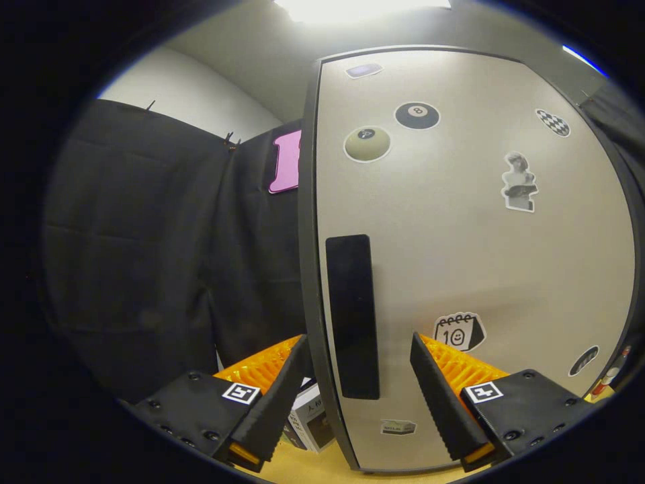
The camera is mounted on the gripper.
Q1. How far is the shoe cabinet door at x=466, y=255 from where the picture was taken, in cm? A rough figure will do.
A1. Approx. 14 centimeters

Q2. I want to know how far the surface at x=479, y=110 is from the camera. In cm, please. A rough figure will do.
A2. Approx. 14 centimeters

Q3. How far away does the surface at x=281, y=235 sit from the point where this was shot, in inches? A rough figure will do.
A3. Approx. 28 inches

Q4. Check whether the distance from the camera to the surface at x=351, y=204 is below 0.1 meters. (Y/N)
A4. N

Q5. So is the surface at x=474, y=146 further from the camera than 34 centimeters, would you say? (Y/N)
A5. N

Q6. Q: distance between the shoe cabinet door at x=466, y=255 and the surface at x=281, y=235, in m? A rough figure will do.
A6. Approx. 0.63 meters

